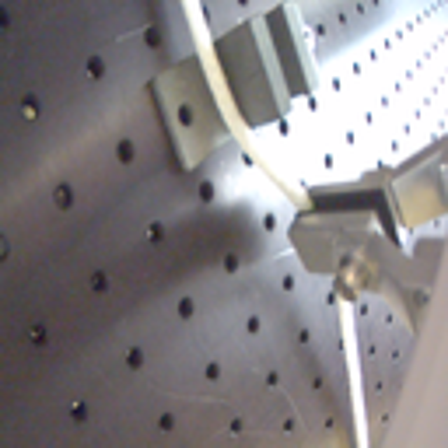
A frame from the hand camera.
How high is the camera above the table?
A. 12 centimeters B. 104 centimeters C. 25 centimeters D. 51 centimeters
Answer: A. 12 centimeters
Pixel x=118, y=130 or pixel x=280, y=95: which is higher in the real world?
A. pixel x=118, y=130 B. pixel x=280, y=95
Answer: B. pixel x=280, y=95
